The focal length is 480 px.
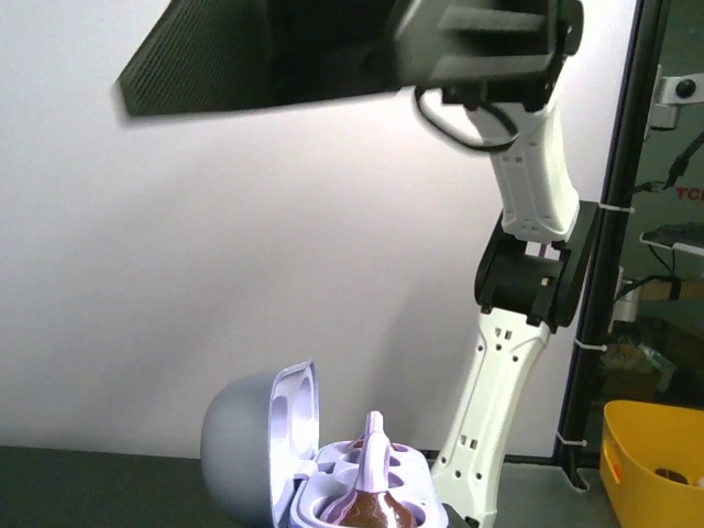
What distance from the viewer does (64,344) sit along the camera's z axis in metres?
0.73

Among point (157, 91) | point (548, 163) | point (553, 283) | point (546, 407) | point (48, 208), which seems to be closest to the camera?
point (157, 91)

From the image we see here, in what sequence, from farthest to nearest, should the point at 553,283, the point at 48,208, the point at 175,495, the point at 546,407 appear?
the point at 546,407
the point at 48,208
the point at 175,495
the point at 553,283

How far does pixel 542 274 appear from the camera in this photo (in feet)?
1.43

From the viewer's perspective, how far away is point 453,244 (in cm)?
69.5

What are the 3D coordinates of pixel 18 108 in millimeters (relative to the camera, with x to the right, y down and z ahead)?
(-456, -213, 662)

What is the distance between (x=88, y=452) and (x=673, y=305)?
2849 mm

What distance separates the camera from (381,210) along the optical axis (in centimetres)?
68.6

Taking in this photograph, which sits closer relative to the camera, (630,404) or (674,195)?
(630,404)

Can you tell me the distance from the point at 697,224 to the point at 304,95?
0.70m

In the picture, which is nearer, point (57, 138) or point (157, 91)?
point (157, 91)

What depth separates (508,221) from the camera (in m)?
0.44

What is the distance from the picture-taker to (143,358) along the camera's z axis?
0.73 m

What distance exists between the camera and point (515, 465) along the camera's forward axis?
2.443ft

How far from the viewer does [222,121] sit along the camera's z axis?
0.66m

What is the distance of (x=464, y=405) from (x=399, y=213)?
32.2 cm

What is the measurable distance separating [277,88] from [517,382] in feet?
1.12

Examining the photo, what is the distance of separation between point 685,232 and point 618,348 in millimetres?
2442

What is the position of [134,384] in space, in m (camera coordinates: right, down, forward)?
(-0.335, 0.186, 0.743)

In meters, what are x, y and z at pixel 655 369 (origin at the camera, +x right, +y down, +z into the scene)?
(1.756, 0.608, 2.700)

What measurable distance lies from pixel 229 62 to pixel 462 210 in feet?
1.80

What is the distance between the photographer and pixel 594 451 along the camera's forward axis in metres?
0.75

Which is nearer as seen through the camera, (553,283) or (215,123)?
(553,283)
